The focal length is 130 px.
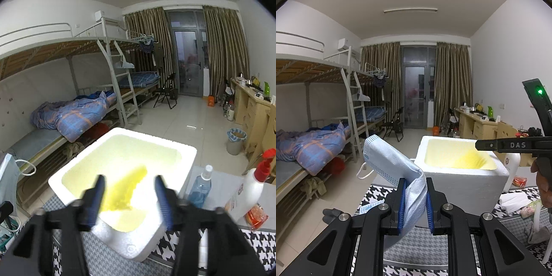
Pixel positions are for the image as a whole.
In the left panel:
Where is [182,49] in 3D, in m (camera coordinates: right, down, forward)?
(1.258, -2.448, 2.822)

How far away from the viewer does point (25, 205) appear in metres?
0.952

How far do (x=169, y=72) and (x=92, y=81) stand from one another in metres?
2.052

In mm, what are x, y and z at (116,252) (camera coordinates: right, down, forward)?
(-18, 105, 85)

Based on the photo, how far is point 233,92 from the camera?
6.945 feet

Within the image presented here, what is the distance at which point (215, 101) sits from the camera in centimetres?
286.9

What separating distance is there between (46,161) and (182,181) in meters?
1.890

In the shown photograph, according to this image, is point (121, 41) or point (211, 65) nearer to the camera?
point (121, 41)

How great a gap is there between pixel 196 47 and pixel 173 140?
2845 mm

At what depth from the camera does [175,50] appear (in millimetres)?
2893

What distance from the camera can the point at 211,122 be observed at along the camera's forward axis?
2.107 m

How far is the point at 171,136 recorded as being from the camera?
1860 mm

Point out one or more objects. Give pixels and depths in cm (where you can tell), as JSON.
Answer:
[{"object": "foam box", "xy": [187, 151], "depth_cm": 19.0}, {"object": "yellow foam net", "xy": [123, 195]}]

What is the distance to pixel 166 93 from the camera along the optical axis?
2.768 metres

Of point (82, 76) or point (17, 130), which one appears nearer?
point (17, 130)

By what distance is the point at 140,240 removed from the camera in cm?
9.3

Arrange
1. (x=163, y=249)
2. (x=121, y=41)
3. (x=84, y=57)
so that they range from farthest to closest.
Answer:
(x=84, y=57) → (x=121, y=41) → (x=163, y=249)

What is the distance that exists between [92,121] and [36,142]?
0.756 meters
